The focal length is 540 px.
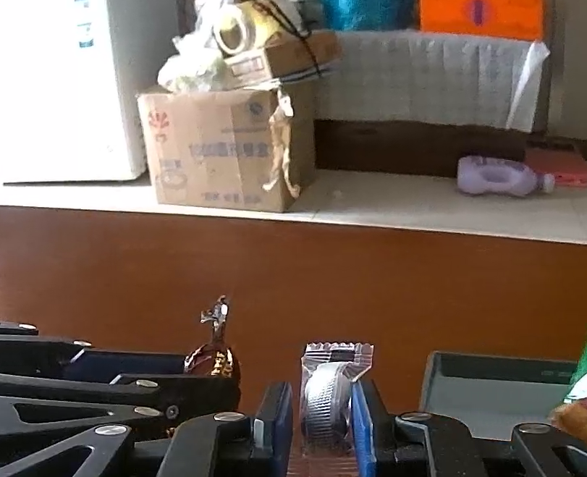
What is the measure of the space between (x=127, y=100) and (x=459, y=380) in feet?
6.09

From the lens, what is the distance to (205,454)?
8.9 centimetres

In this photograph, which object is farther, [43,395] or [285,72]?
[285,72]

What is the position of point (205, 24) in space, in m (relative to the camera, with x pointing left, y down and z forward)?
(0.281, -0.673, 1.602)

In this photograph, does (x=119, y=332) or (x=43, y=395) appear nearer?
(x=43, y=395)

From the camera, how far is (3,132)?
2071 millimetres

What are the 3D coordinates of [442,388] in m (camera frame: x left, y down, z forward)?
(-0.079, 0.080, 0.273)

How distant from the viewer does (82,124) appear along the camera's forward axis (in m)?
1.93

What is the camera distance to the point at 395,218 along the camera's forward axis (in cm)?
157.6

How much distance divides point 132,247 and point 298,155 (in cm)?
120.3

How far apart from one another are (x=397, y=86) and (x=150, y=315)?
1542 mm

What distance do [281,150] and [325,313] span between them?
114.3 centimetres

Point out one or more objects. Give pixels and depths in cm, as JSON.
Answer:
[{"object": "ridged cookie packet", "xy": [328, 403], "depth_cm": 12.9}]

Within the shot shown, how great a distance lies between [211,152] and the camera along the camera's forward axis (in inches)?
64.69

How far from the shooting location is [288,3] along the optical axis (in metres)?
1.60

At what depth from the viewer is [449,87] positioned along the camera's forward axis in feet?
5.58

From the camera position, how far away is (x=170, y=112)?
64.53 inches

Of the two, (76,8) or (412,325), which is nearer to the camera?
(412,325)
